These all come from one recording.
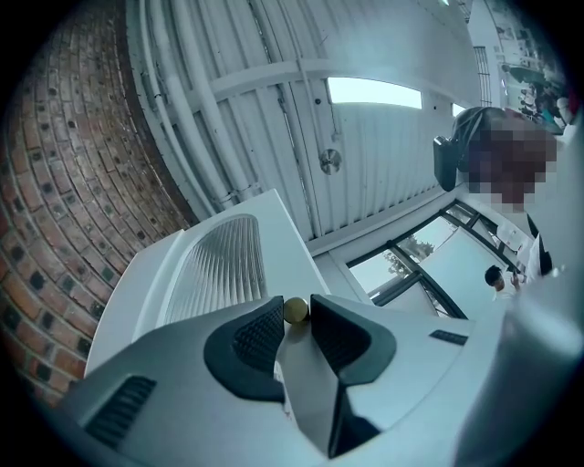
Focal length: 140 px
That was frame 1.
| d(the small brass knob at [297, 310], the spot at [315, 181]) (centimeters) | 150 |
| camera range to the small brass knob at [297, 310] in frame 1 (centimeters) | 10 |
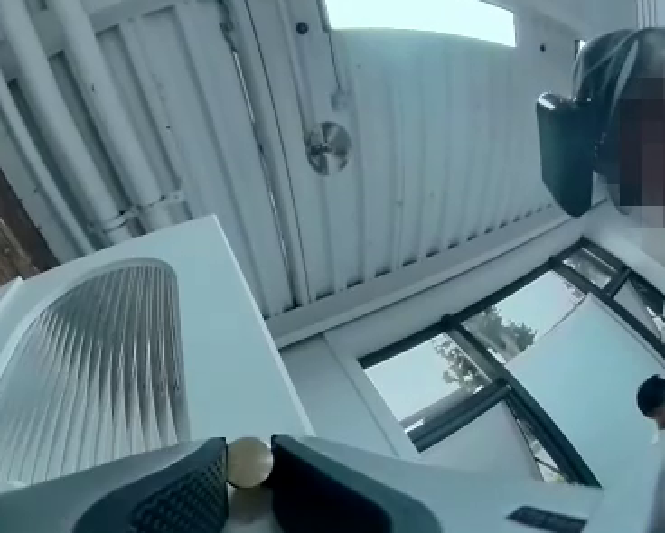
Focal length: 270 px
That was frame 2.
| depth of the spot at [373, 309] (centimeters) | 193 |
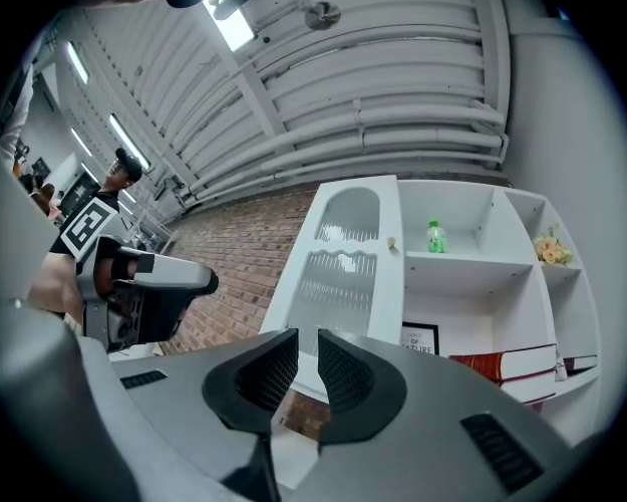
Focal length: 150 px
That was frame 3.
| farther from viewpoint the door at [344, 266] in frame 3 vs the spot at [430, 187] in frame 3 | spot at [430, 187] in frame 3 |
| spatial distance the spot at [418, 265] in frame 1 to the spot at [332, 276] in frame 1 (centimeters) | 122 |
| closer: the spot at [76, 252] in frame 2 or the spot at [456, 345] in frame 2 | spot at [76, 252] in frame 2 |
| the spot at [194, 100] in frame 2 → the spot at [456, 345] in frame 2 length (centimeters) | 229 |
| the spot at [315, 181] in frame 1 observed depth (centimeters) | 145 |
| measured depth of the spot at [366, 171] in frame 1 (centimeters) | 152 |
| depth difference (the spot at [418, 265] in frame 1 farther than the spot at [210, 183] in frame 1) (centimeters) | 60 |
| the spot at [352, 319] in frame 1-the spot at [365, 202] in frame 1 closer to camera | spot at [352, 319] in frame 1 |
